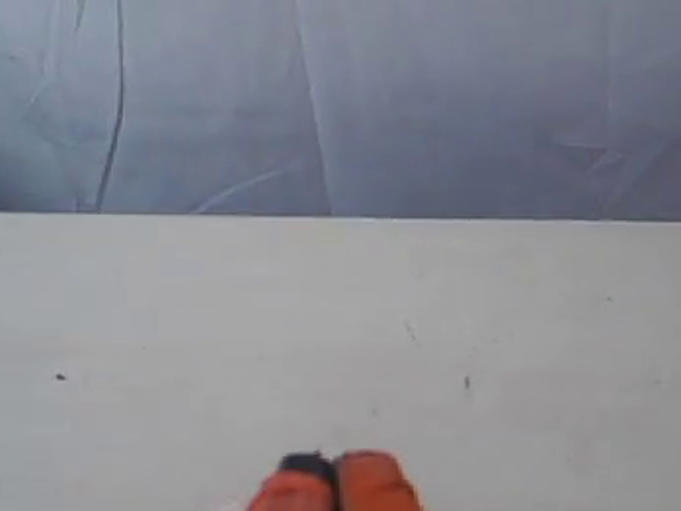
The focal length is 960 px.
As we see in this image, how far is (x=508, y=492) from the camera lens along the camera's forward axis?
0.504m

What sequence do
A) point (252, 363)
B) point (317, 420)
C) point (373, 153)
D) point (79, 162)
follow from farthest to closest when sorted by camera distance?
point (79, 162)
point (373, 153)
point (252, 363)
point (317, 420)

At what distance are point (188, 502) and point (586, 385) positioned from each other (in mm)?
237

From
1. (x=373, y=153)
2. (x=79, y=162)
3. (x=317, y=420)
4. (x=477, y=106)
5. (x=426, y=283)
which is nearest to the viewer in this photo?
(x=317, y=420)

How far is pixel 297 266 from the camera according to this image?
70.2cm

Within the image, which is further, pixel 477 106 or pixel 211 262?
pixel 477 106

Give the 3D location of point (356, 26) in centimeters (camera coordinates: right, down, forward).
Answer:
(1.2, -17.9, 75.4)

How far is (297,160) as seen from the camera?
846mm

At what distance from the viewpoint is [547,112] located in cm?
75.6

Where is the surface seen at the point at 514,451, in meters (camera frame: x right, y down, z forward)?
(0.095, 0.108, 0.526)

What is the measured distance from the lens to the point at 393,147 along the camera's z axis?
31.90 inches

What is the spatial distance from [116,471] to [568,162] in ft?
1.426

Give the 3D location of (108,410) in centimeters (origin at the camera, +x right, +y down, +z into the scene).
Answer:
(-14.4, 9.6, 59.7)

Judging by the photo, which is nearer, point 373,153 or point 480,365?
point 480,365

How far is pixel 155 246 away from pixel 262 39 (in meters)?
0.190

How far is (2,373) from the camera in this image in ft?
2.098

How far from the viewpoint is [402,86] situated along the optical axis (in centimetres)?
77.4

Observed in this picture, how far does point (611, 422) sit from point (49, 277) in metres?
0.425

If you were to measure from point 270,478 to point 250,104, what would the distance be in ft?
1.307

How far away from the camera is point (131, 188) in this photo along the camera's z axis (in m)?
0.918

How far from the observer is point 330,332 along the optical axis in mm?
633

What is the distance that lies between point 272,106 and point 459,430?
0.376 meters

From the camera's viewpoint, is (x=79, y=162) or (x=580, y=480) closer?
(x=580, y=480)
